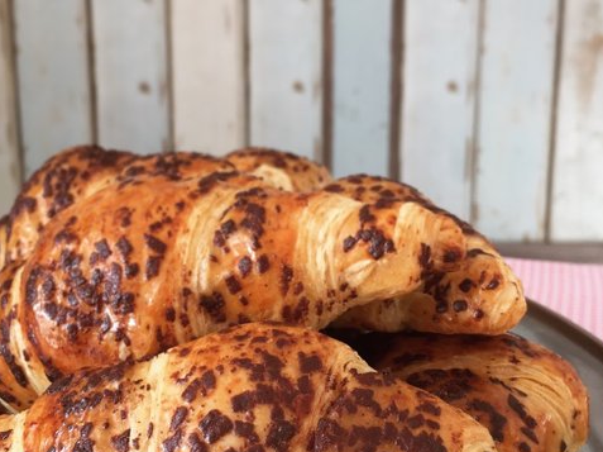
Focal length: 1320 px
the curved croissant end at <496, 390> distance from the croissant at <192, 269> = 3.7 inches
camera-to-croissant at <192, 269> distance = 15.1 inches
